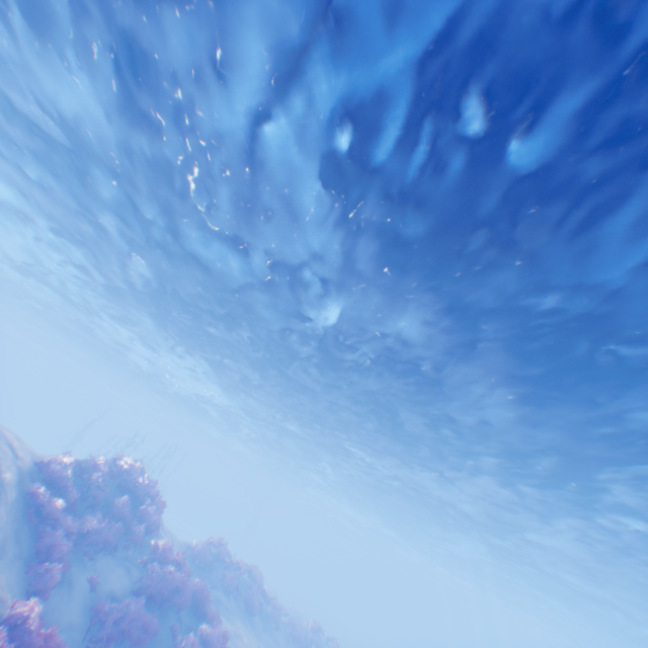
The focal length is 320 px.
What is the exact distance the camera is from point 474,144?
7105mm

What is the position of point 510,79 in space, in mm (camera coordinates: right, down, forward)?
(3509, -4593, 6086)

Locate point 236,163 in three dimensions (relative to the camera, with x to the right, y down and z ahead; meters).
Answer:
(-2.77, -5.07, 10.23)

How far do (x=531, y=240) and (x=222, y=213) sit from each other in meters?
10.1

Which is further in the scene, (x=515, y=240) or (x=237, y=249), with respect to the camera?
(x=237, y=249)

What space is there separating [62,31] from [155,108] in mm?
3066

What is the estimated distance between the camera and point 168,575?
39.7 ft

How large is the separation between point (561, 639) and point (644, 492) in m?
67.1

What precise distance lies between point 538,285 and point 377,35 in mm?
7158

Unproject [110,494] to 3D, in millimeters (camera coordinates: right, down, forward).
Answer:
(-8819, 7059, 13406)

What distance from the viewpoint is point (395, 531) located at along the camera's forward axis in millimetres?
46000

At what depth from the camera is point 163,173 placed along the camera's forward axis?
11992mm

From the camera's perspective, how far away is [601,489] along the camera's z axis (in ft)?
49.8

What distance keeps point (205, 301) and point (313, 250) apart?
923 cm

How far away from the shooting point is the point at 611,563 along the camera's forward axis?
21.3 metres

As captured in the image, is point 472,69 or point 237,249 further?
point 237,249

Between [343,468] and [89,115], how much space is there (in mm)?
31920

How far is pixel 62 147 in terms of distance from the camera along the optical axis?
1341 cm

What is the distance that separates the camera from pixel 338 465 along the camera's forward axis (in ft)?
106

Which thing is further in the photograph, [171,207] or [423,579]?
[423,579]

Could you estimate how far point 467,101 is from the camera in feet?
21.7

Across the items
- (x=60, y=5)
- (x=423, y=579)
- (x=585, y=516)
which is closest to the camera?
(x=60, y=5)

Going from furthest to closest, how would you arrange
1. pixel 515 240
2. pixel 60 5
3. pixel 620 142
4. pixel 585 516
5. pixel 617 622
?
1. pixel 617 622
2. pixel 585 516
3. pixel 60 5
4. pixel 515 240
5. pixel 620 142
